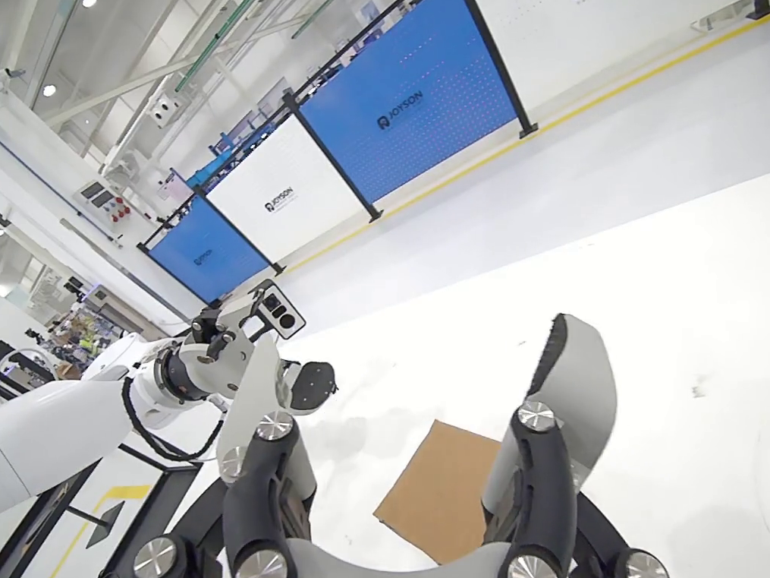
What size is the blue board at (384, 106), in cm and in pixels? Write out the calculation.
Physical size ≈ 123.0 cm
Edge pixels: (324, 142), (485, 47)
Size in the image = √((485 − 324)² + (142 − 47)²) = 187 px
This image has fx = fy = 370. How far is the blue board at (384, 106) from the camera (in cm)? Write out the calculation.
Depth = focal length × physical size / size in the image = 370 × 123.0 / 187 = 243.4 cm
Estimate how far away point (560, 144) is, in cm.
214.5
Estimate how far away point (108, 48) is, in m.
3.358
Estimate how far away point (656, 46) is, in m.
2.069
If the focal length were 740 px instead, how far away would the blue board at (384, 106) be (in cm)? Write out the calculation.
Depth = focal length × physical size / size in the image = 740 × 123.0 / 187 = 486.7 cm
